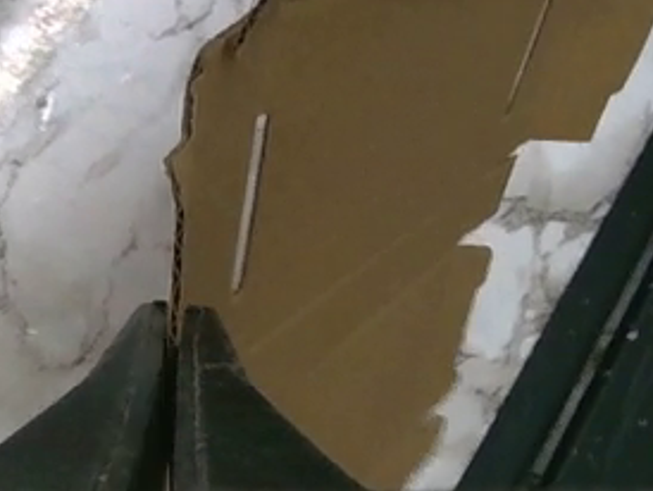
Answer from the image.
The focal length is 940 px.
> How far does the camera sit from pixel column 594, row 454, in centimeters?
40.6
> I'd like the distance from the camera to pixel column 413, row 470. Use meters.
0.363
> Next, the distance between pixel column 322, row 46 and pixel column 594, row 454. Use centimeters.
28.6
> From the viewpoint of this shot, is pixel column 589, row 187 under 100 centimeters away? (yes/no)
Yes
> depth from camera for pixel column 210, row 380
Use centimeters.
10.8
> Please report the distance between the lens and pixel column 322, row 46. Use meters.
0.173
